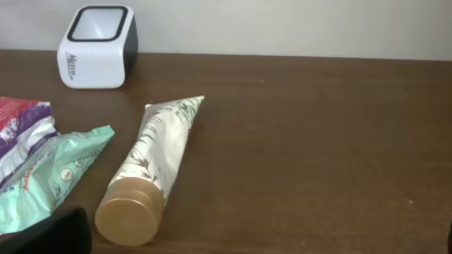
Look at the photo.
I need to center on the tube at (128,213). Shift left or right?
left

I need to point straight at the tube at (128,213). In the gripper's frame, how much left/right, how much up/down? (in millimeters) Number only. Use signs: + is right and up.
-105, -123

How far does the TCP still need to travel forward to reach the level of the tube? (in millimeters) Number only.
136

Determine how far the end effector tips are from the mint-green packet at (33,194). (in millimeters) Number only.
264

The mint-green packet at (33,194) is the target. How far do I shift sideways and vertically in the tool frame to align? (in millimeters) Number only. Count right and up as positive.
-185, -116

